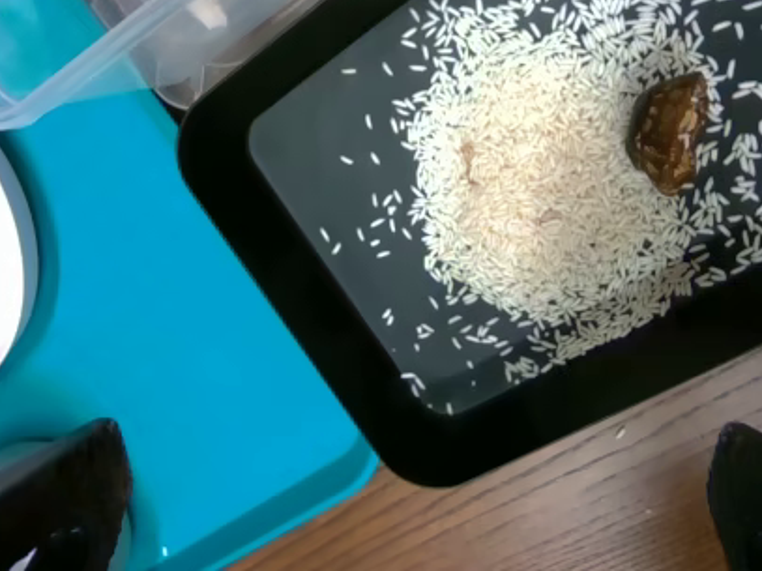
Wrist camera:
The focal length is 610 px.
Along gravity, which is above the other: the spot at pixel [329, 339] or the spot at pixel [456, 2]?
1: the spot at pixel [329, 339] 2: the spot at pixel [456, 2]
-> 1
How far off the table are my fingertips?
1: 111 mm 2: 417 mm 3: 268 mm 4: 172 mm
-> 4
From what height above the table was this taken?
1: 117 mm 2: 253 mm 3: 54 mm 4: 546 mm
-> 2
